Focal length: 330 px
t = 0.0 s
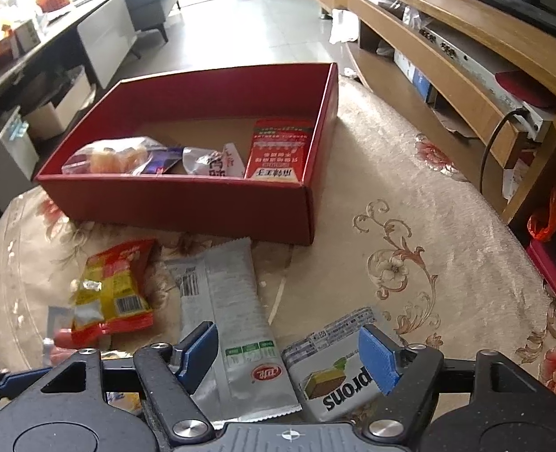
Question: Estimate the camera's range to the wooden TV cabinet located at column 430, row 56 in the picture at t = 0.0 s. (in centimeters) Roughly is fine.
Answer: 42 centimetres.

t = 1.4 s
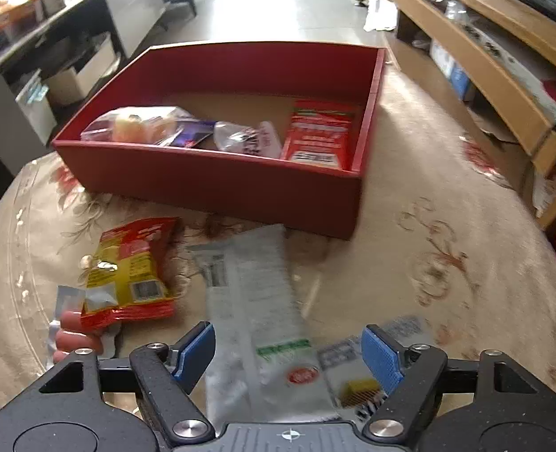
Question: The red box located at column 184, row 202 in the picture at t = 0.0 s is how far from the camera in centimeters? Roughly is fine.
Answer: 25 centimetres.

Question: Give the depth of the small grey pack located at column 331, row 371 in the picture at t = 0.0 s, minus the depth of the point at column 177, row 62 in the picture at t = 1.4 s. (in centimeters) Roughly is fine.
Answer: -16 centimetres.

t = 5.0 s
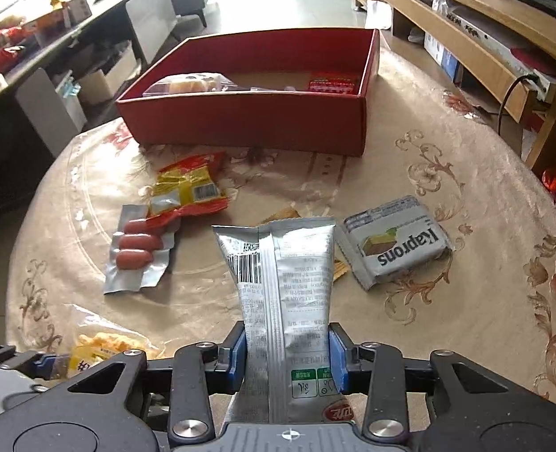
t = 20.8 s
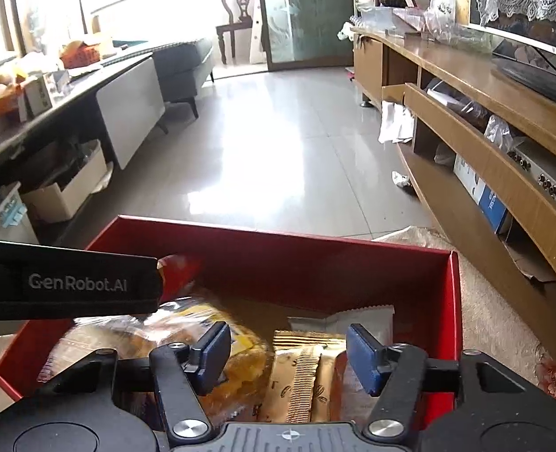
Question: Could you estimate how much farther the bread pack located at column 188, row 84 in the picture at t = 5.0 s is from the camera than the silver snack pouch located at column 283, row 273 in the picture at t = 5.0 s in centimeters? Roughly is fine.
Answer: 19 centimetres.

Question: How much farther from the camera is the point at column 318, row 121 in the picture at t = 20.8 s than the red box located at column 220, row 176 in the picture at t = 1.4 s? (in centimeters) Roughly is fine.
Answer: 111 centimetres.

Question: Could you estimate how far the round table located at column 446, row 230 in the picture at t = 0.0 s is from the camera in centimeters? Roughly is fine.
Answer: 25 centimetres.

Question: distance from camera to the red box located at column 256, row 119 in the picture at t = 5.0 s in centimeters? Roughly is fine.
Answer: 31 centimetres.

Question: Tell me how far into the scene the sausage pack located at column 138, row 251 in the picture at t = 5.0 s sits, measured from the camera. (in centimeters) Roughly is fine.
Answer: 27 centimetres.

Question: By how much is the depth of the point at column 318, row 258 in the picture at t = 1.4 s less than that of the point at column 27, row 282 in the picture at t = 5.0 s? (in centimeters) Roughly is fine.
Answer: 6 centimetres.

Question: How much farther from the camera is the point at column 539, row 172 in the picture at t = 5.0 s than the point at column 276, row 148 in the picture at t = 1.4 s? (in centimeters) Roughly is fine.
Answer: 10 centimetres.

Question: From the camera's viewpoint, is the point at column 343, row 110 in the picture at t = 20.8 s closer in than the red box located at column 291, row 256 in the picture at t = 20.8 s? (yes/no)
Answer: No.

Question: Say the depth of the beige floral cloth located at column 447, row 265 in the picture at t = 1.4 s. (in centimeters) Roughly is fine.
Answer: 22 centimetres.

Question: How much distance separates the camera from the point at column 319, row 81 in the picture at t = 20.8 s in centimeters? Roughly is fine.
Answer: 190 centimetres.

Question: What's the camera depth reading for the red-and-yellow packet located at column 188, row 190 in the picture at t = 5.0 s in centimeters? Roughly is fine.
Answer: 28 centimetres.

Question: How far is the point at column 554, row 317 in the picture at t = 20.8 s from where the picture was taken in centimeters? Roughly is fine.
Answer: 35 centimetres.

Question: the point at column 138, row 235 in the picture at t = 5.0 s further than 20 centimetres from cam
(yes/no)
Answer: Yes.

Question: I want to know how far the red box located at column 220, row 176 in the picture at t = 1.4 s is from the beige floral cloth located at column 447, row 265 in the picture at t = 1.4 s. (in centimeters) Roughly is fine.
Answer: 17 centimetres.

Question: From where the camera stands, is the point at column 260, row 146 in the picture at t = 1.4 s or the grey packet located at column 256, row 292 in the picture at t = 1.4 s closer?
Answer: The grey packet located at column 256, row 292 in the picture at t = 1.4 s.

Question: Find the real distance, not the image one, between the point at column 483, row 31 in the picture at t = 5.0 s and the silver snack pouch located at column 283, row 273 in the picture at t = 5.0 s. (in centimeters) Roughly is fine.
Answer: 56 centimetres.

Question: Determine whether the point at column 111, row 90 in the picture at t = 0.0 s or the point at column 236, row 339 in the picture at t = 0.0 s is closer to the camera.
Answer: The point at column 236, row 339 in the picture at t = 0.0 s.

